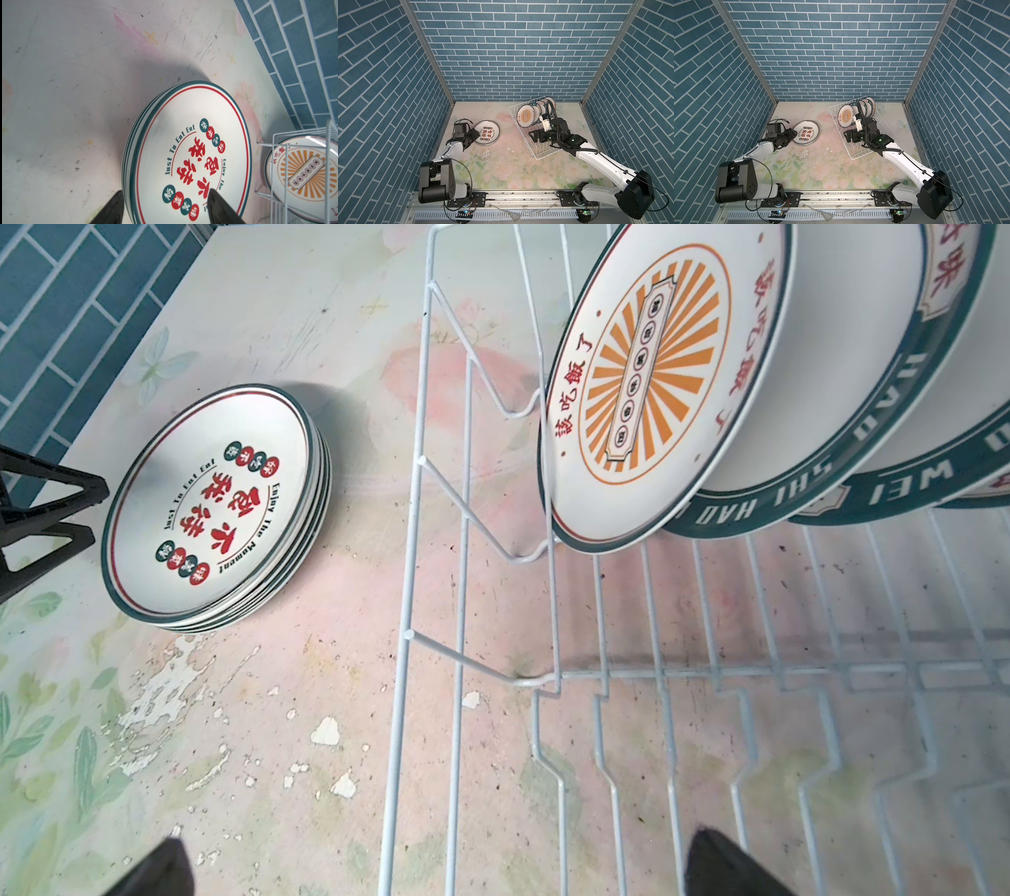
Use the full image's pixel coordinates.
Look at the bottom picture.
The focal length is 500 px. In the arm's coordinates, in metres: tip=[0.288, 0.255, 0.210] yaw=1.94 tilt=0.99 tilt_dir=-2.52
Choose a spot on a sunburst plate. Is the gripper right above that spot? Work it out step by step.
Sunburst plate: pixel (665, 354)
Going straight down, the gripper lands at: (559, 856)
Offset right in the image ≈ 0.086 m
Offset up in the image ≈ 0.205 m
Image right, in the arm's axes = (cos(yaw), sin(yaw)) = (cos(1.94), sin(1.94)) = (-0.361, 0.933)
Image up, in the arm's axes = (-sin(yaw), cos(yaw)) = (-0.933, -0.361)
Move = offset right × image right + offset up × image up = 0.086 × (-0.361, 0.933) + 0.205 × (-0.933, -0.361) = (-0.222, 0.006) m
New position = tip + move = (0.288, 0.255) + (-0.222, 0.006) = (0.066, 0.261) m
Length of the move = √((-0.222)² + 0.006²) = 0.222 m
Lined up (within 0.02 m)? 0.222 ≥ 0.02, so no
